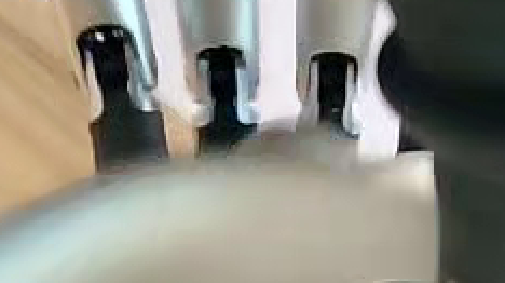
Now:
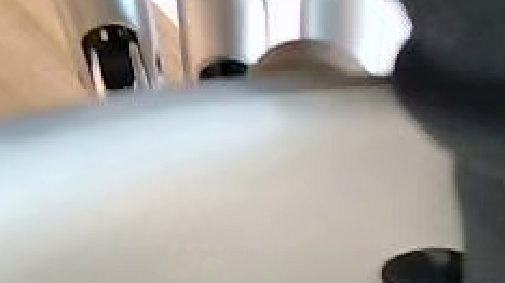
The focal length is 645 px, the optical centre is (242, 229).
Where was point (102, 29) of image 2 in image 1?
on the gripper
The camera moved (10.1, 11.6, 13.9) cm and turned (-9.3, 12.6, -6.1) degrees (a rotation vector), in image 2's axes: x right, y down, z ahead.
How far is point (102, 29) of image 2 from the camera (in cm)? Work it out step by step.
Match in image 1: it moves with the camera, so can't triangulate
Depth ≈ 11.2 cm
